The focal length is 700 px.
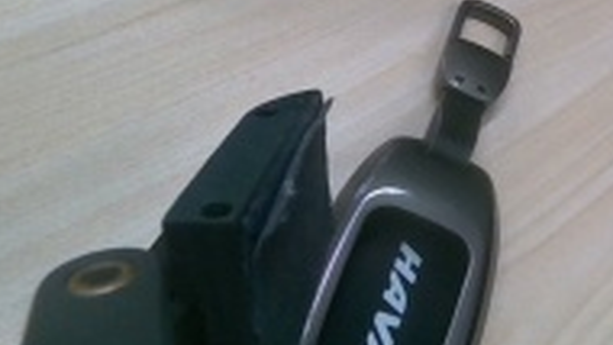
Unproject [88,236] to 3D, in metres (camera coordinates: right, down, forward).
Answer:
(-0.046, 0.013, 0.165)

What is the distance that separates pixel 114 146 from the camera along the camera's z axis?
176mm

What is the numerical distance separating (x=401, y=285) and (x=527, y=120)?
7.7 cm

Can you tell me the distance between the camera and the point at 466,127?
0.589ft

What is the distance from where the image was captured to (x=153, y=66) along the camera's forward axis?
0.188 m

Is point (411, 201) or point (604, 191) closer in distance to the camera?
point (411, 201)

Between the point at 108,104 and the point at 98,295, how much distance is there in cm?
11.5

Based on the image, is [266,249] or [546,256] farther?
[546,256]

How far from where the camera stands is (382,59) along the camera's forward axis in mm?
202

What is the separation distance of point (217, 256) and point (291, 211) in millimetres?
15

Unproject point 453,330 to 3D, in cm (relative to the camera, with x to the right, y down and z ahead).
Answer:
(3.1, 3.3, 14.9)

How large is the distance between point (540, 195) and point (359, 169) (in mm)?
57

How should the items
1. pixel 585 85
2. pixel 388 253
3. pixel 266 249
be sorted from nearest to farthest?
pixel 266 249 → pixel 388 253 → pixel 585 85

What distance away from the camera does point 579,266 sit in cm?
18.0

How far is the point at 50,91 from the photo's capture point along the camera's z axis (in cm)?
18.0

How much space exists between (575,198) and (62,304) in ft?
0.501

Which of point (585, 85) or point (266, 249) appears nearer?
point (266, 249)

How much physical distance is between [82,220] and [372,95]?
0.079 metres

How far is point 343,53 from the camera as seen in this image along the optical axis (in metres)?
0.200

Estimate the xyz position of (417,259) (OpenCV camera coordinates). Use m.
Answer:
(0.025, 0.019, 0.153)

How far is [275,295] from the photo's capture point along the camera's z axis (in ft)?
0.269

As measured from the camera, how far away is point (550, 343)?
169mm

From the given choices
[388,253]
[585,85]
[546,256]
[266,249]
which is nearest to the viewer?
[266,249]
